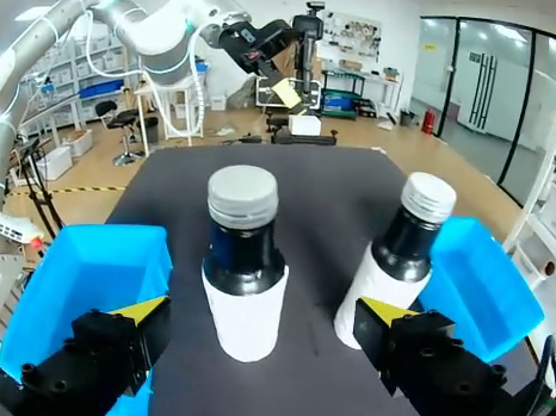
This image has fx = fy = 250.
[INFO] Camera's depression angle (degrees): 36
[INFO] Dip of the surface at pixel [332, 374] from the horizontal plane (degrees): 0
